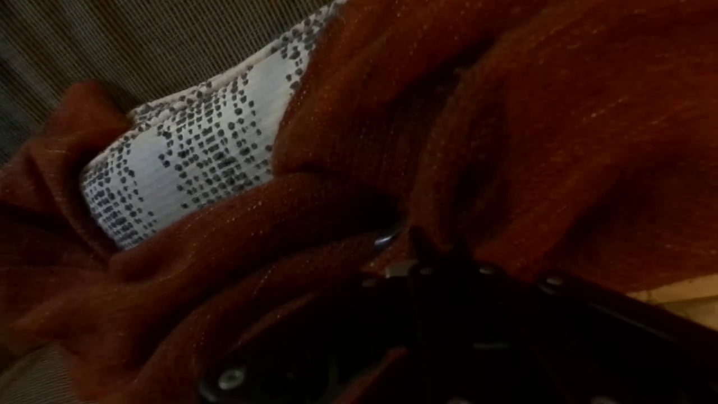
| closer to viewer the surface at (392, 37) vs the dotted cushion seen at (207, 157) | the surface at (392, 37) |
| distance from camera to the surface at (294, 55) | 10.7 inches |
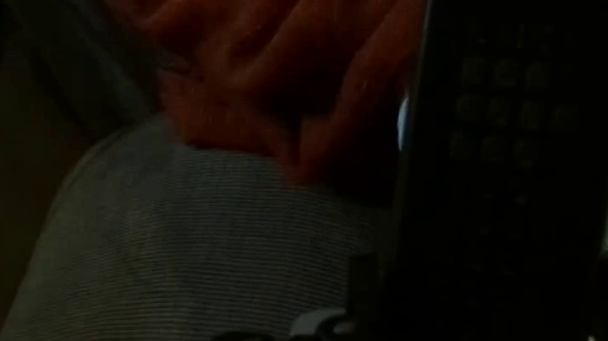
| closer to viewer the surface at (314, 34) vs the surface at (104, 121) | the surface at (314, 34) |
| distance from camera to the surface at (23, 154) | 37.3 inches |
